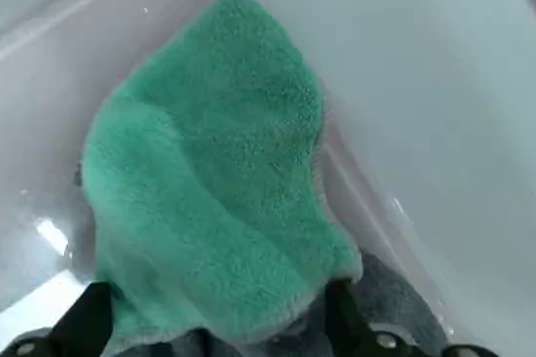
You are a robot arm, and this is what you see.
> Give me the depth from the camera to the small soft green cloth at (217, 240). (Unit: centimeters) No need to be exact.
It's 12 centimeters away.
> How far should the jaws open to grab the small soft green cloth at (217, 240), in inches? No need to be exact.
Best guess: 3 inches.
